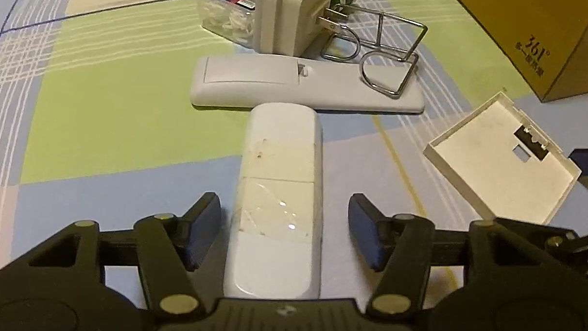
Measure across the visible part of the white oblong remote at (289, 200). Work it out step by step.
Physical size ≈ 3.9 cm
Endpoints: (235, 199), (321, 201)
Apparent size = √((321 − 235)² + (201 − 199)²) = 86 px
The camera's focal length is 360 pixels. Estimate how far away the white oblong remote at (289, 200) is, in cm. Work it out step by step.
Depth = focal length × physical size / apparent size = 360 × 3.9 / 86 = 16.3 cm
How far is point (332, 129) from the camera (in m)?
0.211
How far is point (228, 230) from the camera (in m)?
0.166
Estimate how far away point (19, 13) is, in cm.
27.7
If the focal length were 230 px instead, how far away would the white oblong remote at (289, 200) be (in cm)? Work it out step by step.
Depth = focal length × physical size / apparent size = 230 × 3.9 / 86 = 10.4 cm
